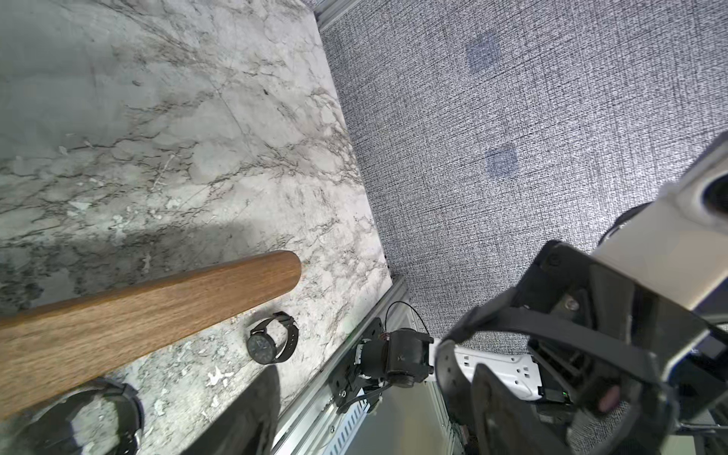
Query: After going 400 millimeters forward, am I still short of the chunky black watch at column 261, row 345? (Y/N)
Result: N
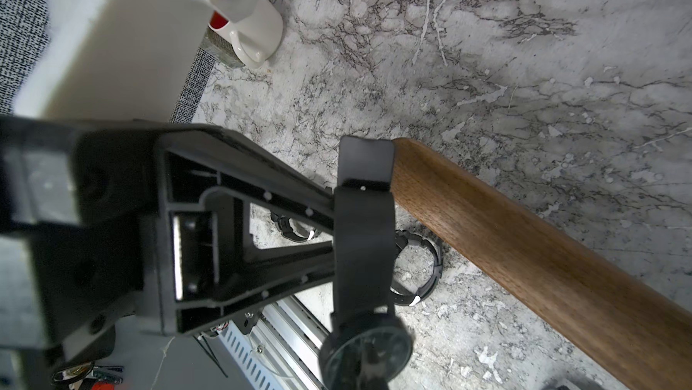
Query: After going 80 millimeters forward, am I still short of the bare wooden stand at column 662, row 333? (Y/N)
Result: N
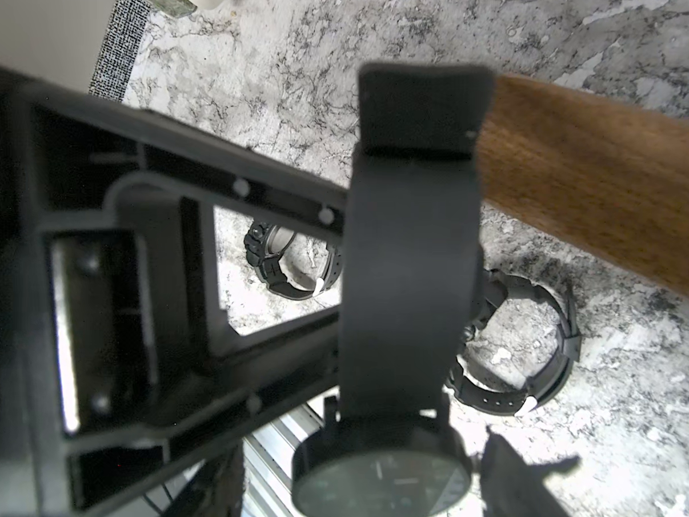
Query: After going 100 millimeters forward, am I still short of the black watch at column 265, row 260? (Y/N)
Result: Y
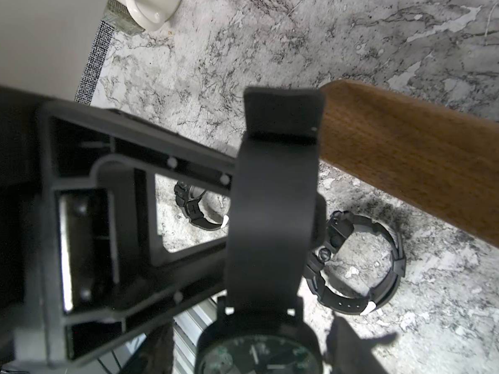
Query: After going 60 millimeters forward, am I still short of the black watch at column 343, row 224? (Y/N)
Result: Y
